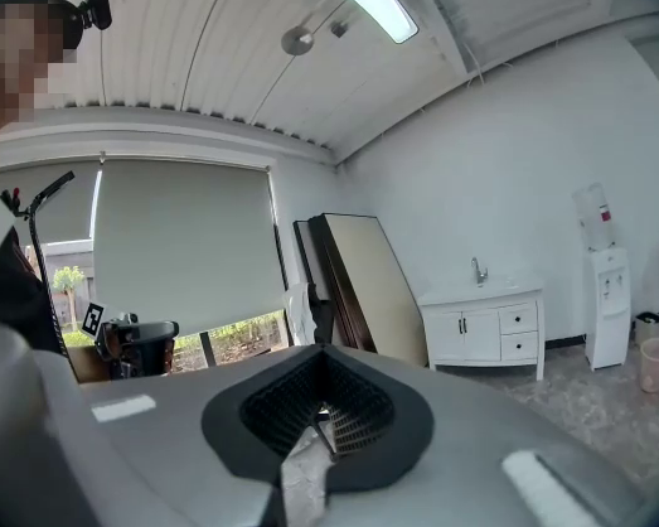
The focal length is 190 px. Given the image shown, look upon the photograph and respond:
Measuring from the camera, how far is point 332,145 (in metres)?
2.46

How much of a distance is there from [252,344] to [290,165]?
2.14 meters

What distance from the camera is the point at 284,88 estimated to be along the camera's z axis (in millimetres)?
1374

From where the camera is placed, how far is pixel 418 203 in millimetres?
1998

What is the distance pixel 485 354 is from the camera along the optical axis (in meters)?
1.24

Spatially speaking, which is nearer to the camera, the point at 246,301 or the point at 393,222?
the point at 246,301

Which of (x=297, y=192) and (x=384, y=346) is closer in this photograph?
(x=384, y=346)

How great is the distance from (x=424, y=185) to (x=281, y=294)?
200.5cm

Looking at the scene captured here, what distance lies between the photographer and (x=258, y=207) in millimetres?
2032

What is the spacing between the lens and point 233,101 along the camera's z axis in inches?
53.38

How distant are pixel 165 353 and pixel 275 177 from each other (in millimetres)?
2191

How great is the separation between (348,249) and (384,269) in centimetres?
53.0

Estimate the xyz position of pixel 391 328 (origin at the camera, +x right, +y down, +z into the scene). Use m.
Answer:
(0.587, 0.624, 1.733)

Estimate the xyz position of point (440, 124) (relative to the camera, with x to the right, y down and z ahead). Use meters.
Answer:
(1.245, -1.538, 1.636)

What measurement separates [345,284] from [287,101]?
6.335 ft

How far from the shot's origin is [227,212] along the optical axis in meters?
1.79

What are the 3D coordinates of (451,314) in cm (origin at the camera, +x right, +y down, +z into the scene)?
(103.7, 44.5, 144.2)

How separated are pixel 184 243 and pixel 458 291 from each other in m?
2.50

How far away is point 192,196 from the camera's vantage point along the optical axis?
1.56 meters

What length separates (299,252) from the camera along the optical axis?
1.97 m

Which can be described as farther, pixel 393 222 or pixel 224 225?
pixel 393 222
